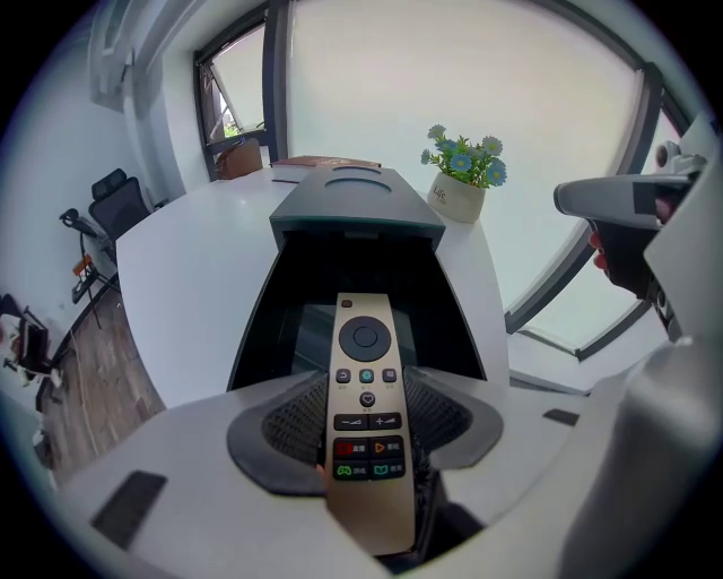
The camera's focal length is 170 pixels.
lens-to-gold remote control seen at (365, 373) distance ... 4 inches
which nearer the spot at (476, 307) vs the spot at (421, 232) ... the spot at (421, 232)
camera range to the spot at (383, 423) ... 3 inches
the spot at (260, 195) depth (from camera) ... 13 inches
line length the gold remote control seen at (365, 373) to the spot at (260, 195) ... 17 inches
